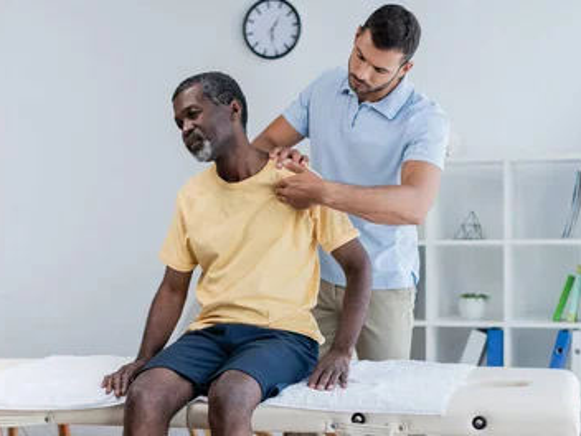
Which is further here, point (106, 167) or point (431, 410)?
point (106, 167)

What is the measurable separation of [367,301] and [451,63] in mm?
1680

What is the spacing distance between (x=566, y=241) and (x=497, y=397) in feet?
4.99

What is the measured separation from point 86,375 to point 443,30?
1.96m

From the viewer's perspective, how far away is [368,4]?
3748 millimetres

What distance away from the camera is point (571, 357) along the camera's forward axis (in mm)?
3381

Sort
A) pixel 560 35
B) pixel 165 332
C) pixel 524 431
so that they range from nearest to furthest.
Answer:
pixel 524 431 → pixel 165 332 → pixel 560 35

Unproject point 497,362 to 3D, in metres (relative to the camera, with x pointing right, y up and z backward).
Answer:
(0.68, -0.47, -3.47)

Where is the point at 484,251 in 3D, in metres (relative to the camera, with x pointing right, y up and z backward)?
(0.67, -0.12, -3.68)

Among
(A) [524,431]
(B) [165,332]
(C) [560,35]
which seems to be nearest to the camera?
(A) [524,431]

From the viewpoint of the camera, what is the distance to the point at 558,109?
3545 mm

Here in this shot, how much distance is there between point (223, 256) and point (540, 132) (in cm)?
171

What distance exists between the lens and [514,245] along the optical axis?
3531 millimetres

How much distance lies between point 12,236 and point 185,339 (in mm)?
2180

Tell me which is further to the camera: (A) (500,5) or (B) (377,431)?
(A) (500,5)

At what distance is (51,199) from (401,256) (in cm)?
208

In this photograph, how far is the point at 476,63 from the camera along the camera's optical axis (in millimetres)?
3637

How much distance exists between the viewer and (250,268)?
2.20 metres

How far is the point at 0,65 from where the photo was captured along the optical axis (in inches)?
163

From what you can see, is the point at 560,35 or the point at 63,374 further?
the point at 560,35

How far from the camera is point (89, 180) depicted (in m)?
4.06

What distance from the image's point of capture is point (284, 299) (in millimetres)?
2186

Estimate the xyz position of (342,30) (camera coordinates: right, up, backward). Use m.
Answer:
(0.18, 0.66, -3.77)
